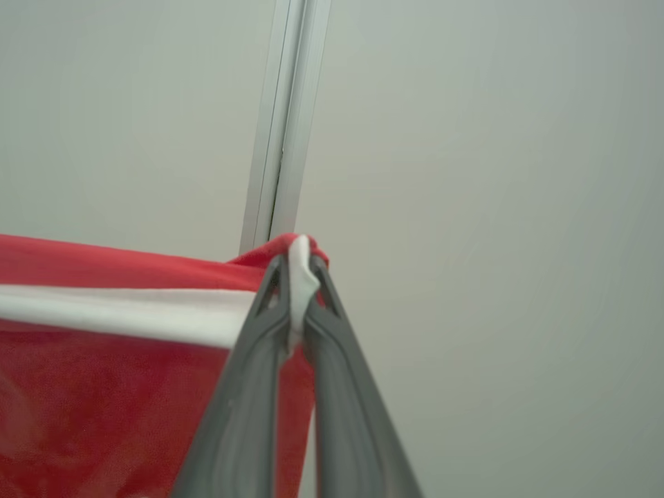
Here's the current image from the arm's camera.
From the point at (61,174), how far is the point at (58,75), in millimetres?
about 140 mm

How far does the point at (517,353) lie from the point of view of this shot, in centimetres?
about 44.2 cm

